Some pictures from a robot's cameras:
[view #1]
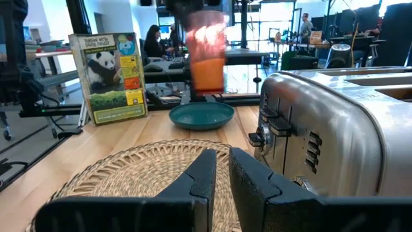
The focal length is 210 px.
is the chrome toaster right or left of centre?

right

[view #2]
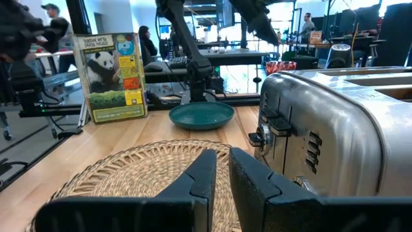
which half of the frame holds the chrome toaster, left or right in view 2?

right

